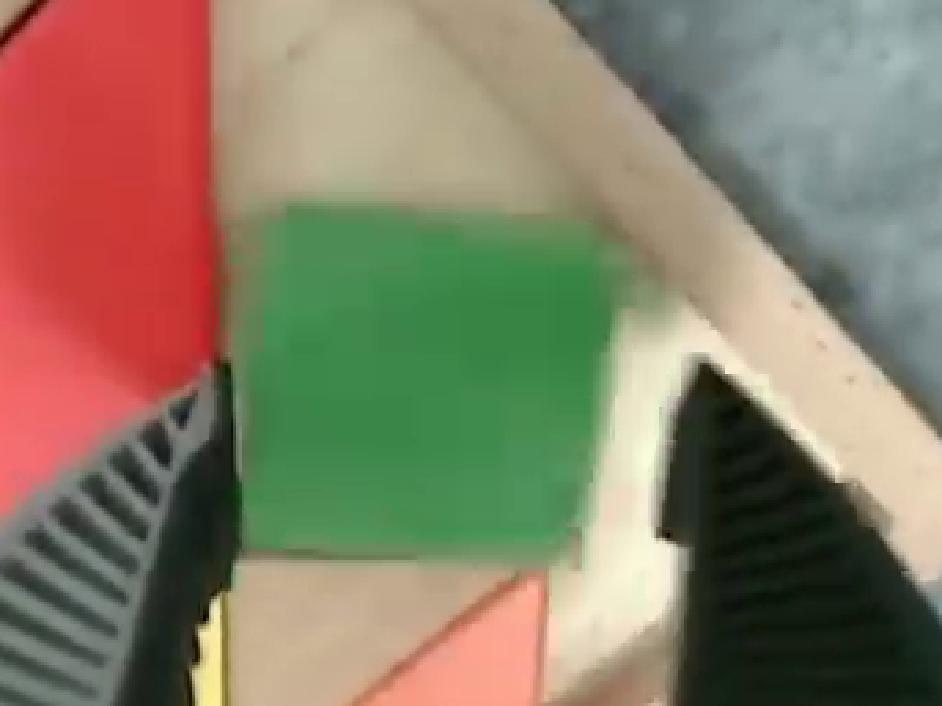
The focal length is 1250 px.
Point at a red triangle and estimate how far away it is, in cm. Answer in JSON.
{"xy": [17, 289], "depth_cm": 12.6}
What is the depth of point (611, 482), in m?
0.137
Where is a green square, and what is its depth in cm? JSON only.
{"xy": [418, 358], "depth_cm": 12.3}
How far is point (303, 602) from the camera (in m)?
0.138
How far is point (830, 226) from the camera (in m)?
0.128
